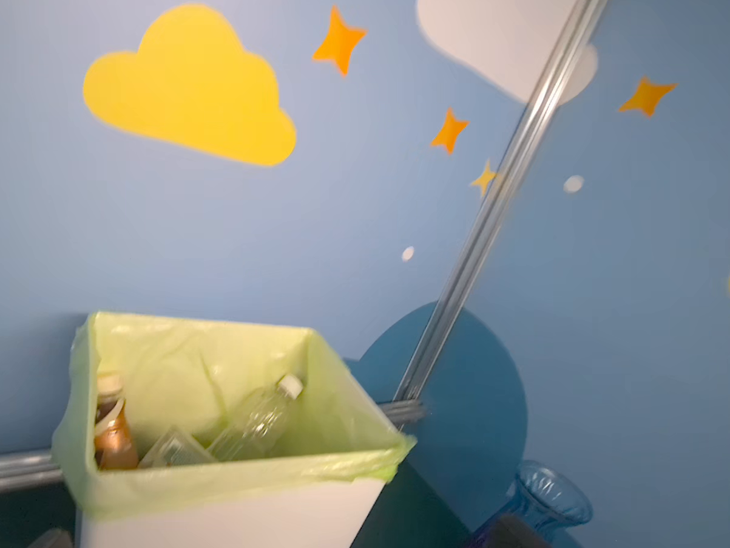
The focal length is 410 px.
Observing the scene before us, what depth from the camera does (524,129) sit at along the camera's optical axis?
0.759m

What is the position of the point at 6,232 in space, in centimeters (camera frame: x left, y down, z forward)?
(35.9, -4.1, 34.5)

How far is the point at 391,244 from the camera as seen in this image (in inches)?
28.12

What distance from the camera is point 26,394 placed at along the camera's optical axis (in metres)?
0.421

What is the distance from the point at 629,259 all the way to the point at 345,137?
431 millimetres

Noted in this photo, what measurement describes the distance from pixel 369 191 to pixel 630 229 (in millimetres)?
365

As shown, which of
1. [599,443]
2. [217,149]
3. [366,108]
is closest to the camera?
[217,149]

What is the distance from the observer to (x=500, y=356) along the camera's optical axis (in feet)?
2.580

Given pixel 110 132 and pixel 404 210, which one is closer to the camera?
pixel 110 132

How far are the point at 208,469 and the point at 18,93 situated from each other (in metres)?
0.348

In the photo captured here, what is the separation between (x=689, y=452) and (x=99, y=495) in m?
0.695

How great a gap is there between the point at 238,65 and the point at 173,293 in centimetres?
26.8

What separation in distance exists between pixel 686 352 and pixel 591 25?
0.457 metres

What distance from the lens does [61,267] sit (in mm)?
392

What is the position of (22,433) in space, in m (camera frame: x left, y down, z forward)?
(0.440, 0.192, 0.435)

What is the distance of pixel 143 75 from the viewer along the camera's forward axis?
0.376 metres

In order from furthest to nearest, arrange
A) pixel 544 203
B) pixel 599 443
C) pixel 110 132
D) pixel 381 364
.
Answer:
pixel 381 364 → pixel 544 203 → pixel 599 443 → pixel 110 132

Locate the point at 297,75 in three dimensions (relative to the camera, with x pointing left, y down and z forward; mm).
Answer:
(83, -218, 485)

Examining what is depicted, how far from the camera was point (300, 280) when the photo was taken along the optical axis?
2.052 feet

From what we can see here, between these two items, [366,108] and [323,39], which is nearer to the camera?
[323,39]

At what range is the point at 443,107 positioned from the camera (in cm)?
65.4

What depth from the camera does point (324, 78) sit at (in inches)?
20.08
